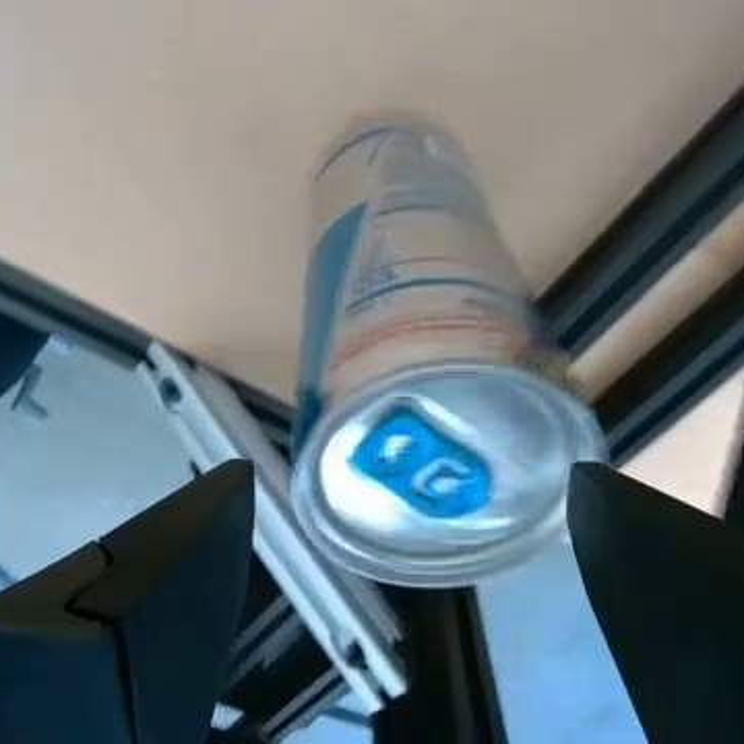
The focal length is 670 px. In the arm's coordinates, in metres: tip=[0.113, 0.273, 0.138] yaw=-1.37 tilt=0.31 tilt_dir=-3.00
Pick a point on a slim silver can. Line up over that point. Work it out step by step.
Slim silver can: at (443, 424)
Spot straight below the gripper: (418, 467)
Error right in the image ~ 0.004 m
Error up in the image ~ 0.007 m
Image right, in the arm's axes = (cos(yaw), sin(yaw)) = (cos(-1.37), sin(-1.37)) = (0.199, -0.980)
Image up, in the arm's axes = (-sin(yaw), cos(yaw)) = (0.980, 0.199)
Move = error right * image right + error up * image up = 0.004 * (0.199, -0.980) + 0.007 * (0.980, 0.199) = (0.008, -0.003) m
Goal = tip + move = (0.113, 0.273) + (0.008, -0.003) = (0.121, 0.270) m
Length of the move = sqrt(0.008**2 + (-0.003)**2) = 0.009 m
Lined up already (within 0.02 m)? 0.009 < 0.02, so yes
